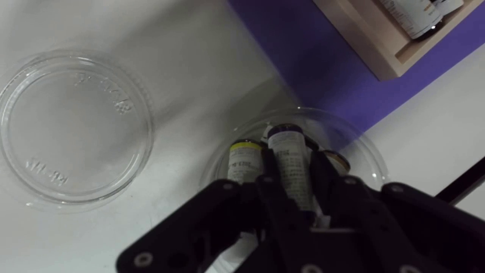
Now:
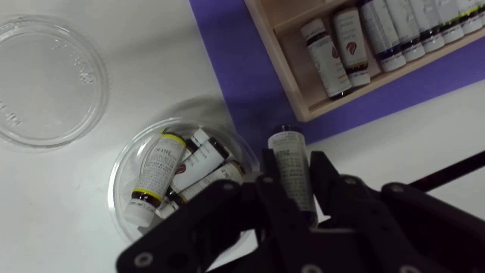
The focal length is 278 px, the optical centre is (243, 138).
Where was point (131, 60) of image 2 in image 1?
[166, 71]
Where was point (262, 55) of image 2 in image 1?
[314, 16]
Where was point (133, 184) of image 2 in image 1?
hidden
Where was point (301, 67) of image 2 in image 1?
[366, 15]
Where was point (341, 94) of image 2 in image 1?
[433, 30]
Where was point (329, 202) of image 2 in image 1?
on the gripper
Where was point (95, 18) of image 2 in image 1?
[112, 34]
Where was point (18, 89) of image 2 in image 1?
[54, 142]
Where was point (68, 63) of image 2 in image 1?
[98, 95]
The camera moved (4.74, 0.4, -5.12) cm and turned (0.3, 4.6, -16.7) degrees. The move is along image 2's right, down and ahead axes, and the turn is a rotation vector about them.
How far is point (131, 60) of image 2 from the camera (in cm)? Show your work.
Match in image 1: (166, 71)
Lens distortion: small
Without the rotation = (166, 71) rotated by (-0.3, -4.6, 16.7) degrees = (165, 48)
Disparity in x = 165 - 131 = 34 px
Pixels from centre = 165 - 243 = -78 px
Depth = (focal length × move right - pixels from centre × move ahead) / disparity = (278 × 4.74 - (-78) × (-5.12)) / 34 = (1317.72 - 399.36) / 34 = 918.36 / 34 = 27.0 cm
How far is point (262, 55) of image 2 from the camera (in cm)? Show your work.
Match in image 1: (314, 16)
Lens distortion: small
Without the rotation = (314, 16) rotated by (-0.3, -4.6, 16.7) degrees = (322, 42)
Disparity in x = 322 - 262 = 60 px
Pixels from centre = 322 - 243 = 79 px
Depth = (focal length × move right - pixels from centre × move ahead) / disparity = (278 × 4.74 - 79 × (-5.12)) / 60 = (1317.72 - (-404.48)) / 60 = 1722.2 / 60 = 28.7 cm
